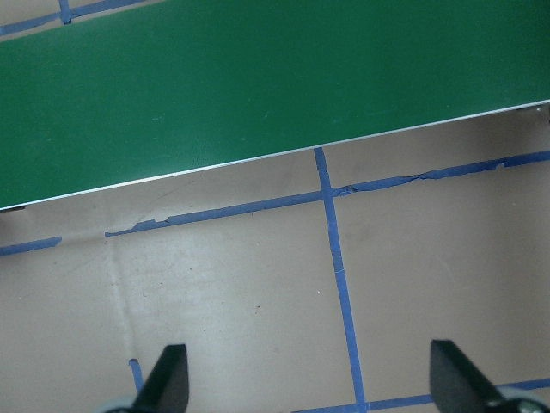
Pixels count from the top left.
[request] So how far away from us is the spot at pixel (x=457, y=310) in this picture? Answer in cm.
[reply] 42.5cm
[request] Identify whichever of the spot at pixel (x=128, y=151) and the spot at pixel (x=61, y=372) lies farther from the camera.
[reply] The spot at pixel (x=61, y=372)
[request] distance camera the spot at pixel (x=527, y=166)
Answer in cm.
[reply] 40.6cm
